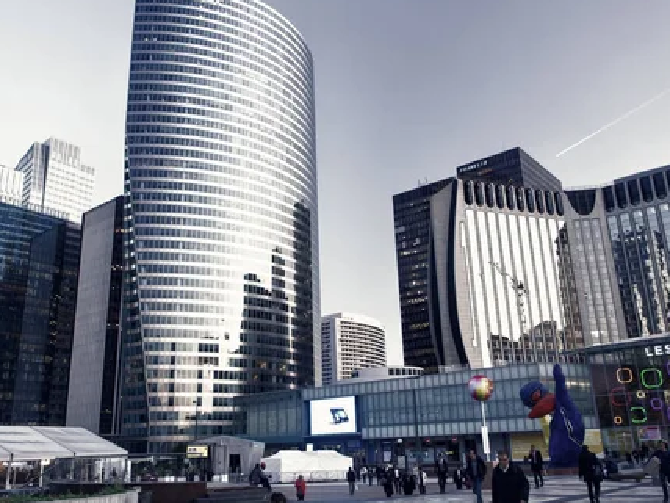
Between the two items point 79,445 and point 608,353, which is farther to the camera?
point 608,353

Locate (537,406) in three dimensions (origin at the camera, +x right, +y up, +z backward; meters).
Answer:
(16.76, -12.87, -47.05)

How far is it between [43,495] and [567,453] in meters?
35.6

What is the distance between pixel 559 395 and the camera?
3862 centimetres

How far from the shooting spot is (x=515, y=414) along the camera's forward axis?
72742mm

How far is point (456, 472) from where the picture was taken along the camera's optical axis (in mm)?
36433

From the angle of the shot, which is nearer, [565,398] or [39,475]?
[39,475]

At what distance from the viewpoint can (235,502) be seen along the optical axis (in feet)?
93.3

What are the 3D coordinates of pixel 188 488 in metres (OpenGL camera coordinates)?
(-7.50, -12.10, -28.42)

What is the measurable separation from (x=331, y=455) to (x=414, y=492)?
21402 millimetres

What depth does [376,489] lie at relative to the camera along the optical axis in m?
39.6

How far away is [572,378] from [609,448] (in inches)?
352

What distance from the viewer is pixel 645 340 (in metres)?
65.9

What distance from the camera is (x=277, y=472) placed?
50.1m

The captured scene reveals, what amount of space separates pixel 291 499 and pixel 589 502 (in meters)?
16.7

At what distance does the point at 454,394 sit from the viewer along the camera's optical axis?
78.7 metres

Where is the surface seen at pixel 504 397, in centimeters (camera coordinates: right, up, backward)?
(2211, -1904, -7398)

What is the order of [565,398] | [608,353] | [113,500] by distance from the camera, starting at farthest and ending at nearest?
[608,353]
[565,398]
[113,500]

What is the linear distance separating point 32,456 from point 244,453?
1266 inches

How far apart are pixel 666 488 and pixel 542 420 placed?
160 feet

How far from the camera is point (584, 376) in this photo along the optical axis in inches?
2849

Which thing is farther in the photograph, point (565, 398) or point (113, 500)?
point (565, 398)

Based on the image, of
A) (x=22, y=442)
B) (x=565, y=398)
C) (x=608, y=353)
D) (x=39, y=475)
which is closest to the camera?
(x=22, y=442)
